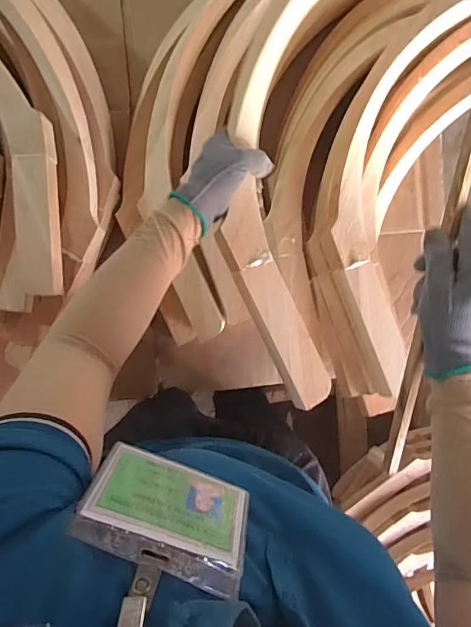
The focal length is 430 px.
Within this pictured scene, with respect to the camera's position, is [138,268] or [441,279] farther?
[138,268]

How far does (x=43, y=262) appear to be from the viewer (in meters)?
0.56

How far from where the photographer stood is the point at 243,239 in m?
0.48

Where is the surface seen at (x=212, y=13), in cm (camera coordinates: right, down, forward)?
(-3.4, -44.1, 62.9)

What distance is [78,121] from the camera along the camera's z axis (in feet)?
1.95

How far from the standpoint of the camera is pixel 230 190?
0.47 metres

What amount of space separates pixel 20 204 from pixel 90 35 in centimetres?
34.5

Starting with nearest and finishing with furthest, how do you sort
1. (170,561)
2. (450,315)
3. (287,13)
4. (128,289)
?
(170,561) → (450,315) → (128,289) → (287,13)

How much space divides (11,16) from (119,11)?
19.2 cm

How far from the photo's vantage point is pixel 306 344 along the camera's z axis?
50.1 centimetres

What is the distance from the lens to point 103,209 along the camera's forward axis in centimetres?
64.2

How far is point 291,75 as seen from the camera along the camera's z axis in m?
0.70

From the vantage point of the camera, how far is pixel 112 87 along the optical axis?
0.69m

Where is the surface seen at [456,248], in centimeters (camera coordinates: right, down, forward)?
(20.5, -6.0, 39.6)

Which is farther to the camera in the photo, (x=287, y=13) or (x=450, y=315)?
(x=287, y=13)

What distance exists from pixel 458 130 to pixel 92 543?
159.2cm

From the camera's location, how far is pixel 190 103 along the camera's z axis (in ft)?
2.14

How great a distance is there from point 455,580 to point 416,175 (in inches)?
23.98

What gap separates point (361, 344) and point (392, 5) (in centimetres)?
54.4

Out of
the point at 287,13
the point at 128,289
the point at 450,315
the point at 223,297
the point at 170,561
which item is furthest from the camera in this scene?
the point at 223,297

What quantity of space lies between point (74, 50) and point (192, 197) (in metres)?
0.38

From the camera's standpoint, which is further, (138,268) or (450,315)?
(138,268)

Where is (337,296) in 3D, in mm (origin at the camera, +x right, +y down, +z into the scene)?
(141, -23, 590)
